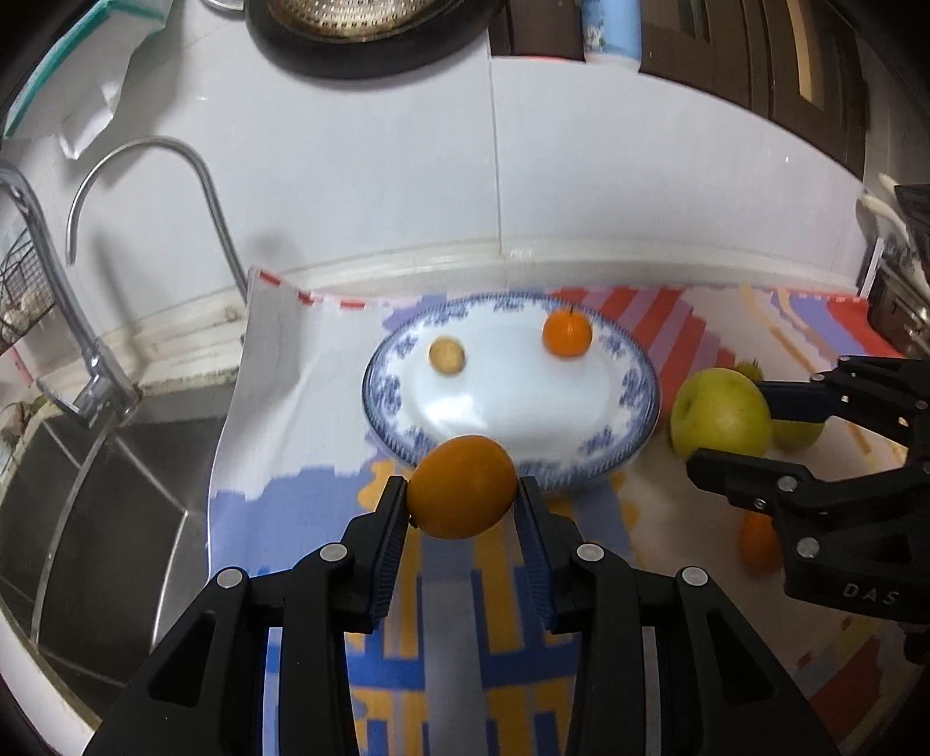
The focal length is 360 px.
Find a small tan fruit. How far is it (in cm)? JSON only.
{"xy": [447, 356], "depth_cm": 26.1}
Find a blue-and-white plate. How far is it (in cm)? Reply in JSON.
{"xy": [633, 387], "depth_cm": 23.8}
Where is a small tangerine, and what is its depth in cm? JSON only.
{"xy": [567, 332], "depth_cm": 26.1}
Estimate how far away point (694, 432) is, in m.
0.123
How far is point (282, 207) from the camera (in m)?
0.282
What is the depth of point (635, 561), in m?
0.158
